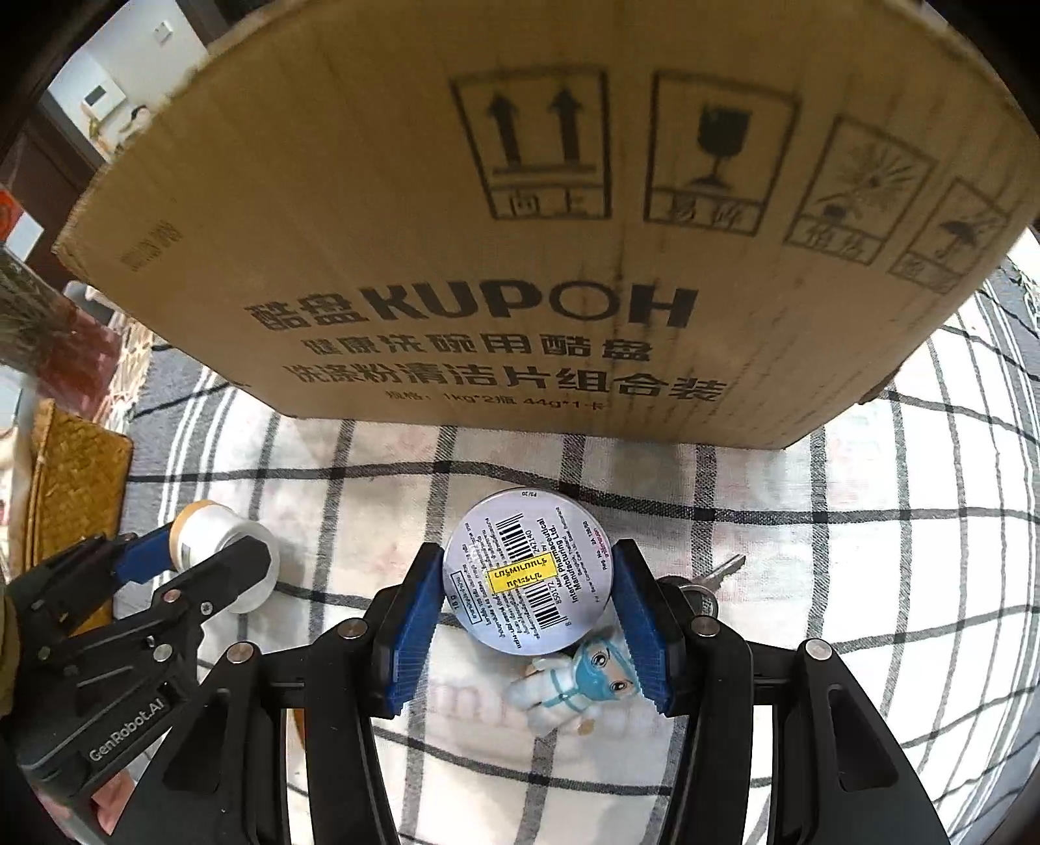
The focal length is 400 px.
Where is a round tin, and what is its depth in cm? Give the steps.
Position in the image: (528, 572)
Edge pixels: (443, 571), (612, 571)
Size in pixels = 612 - 443 = 169 px
Physical size ≈ 4.6 cm
Depth = focal length · physical size / size in pixels = 400 · 4.6 / 169 = 10.9 cm
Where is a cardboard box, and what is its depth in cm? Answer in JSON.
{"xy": [520, 227], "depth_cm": 5.2}
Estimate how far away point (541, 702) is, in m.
0.114
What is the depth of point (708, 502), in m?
0.138
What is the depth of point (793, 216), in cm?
3.8
